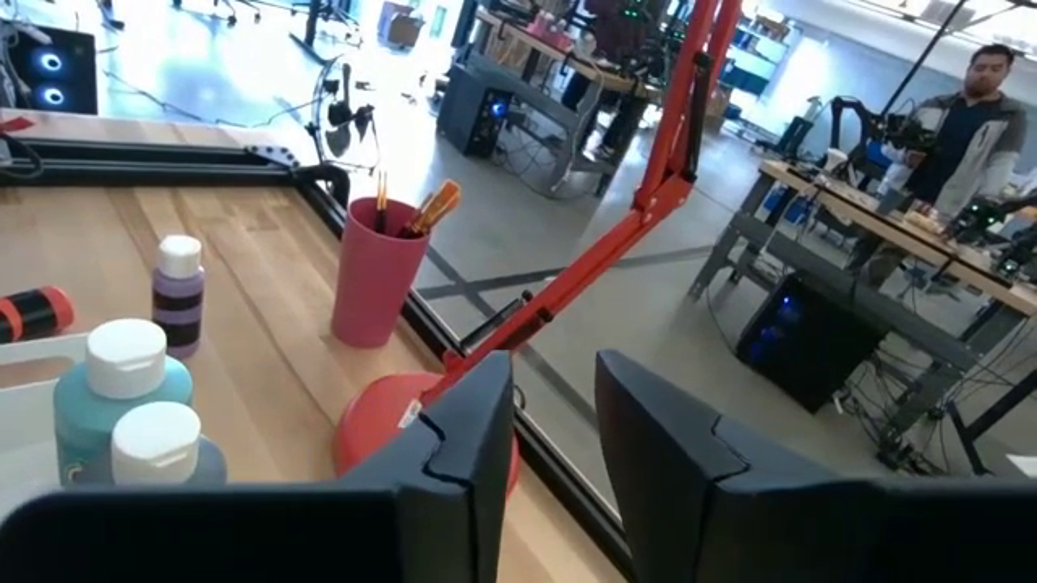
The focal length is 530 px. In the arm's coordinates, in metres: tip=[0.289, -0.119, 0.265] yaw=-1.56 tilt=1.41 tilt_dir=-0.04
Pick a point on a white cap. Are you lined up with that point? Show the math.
White cap: at (156, 434)
Going straight down, the gripper lands: below the picture
Gap right in the picture ≈ -0.111 m
Gap up in the picture ≈ 0.050 m
Picture right, in the arm's axes = (cos(yaw), sin(yaw)) = (cos(-1.56), sin(-1.56)) = (0.011, -1.000)
Picture up, in the arm's axes = (-sin(yaw), cos(yaw)) = (1.000, 0.011)
Move = gap right · picture right + gap up · picture up = -0.111 · (0.011, -1.000) + 0.050 · (1.000, 0.011) = (0.049, 0.112) m
Goal = tip + move = (0.289, -0.119) + (0.049, 0.112) = (0.338, -0.007) m
Length of the move = √(0.049² + 0.112²) = 0.122 m
Lined up (within 0.02 m)? 0.122 ≥ 0.02, so no
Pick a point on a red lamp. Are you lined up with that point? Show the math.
Red lamp: at (391, 402)
Going straight down, the gripper lands: below the picture
Gap right in the picture ≈ -0.037 m
Gap up in the picture ≈ 0.238 m
Picture right, in the arm's axes = (cos(yaw), sin(yaw)) = (cos(-1.56), sin(-1.56)) = (0.011, -1.000)
Picture up, in the arm's axes = (-sin(yaw), cos(yaw)) = (1.000, 0.011)
Move = gap right · picture right + gap up · picture up = -0.037 · (0.011, -1.000) + 0.238 · (1.000, 0.011) = (0.238, 0.040) m
Goal = tip + move = (0.289, -0.119) + (0.238, 0.040) = (0.527, -0.079) m
Length of the move = √(0.238² + 0.040²) = 0.241 m
Lined up (within 0.02 m)? 0.241 ≥ 0.02, so no
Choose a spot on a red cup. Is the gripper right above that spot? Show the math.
Red cup: at (379, 258)
Going straight down, the gripper lands: below the picture
Gap right in the picture ≈ -0.080 m
Gap up in the picture ≈ 0.317 m
Picture right, in the arm's axes = (cos(yaw), sin(yaw)) = (cos(-1.56), sin(-1.56)) = (0.011, -1.000)
Picture up, in the arm's axes = (-sin(yaw), cos(yaw)) = (1.000, 0.011)
Move = gap right · picture right + gap up · picture up = -0.080 · (0.011, -1.000) + 0.317 · (1.000, 0.011) = (0.316, 0.083) m
Goal = tip + move = (0.289, -0.119) + (0.316, 0.083) = (0.605, -0.036) m
Length of the move = √(0.316² + 0.083²) = 0.327 m
Lined up (within 0.02 m)? 0.327 ≥ 0.02, so no
